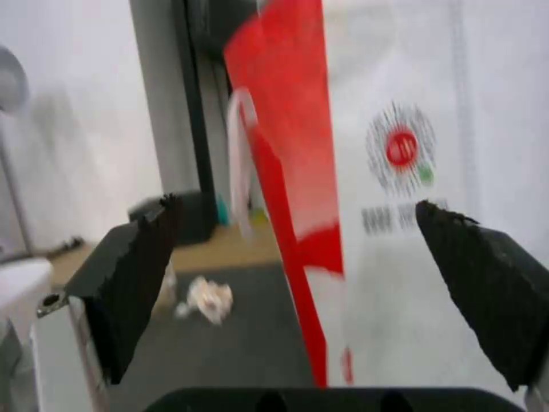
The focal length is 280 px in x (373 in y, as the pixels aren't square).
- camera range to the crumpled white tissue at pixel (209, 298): 454 millimetres
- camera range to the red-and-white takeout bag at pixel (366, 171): 195 millimetres
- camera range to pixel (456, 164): 188 millimetres
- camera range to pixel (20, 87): 772 millimetres
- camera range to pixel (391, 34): 179 millimetres
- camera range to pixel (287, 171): 212 millimetres
